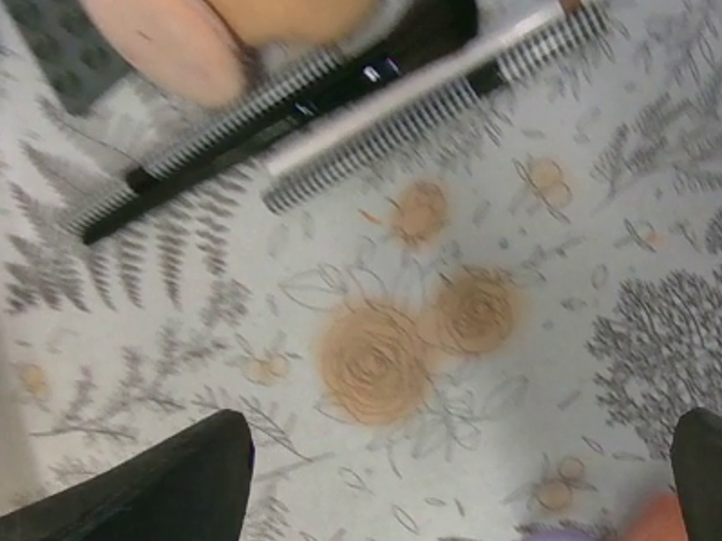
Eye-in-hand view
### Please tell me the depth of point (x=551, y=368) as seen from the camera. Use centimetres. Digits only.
25

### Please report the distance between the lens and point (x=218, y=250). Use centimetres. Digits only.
30

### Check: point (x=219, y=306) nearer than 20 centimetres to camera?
no

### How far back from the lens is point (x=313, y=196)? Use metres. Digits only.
0.29

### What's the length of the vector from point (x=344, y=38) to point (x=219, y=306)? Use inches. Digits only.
4

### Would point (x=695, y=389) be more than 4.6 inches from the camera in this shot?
yes

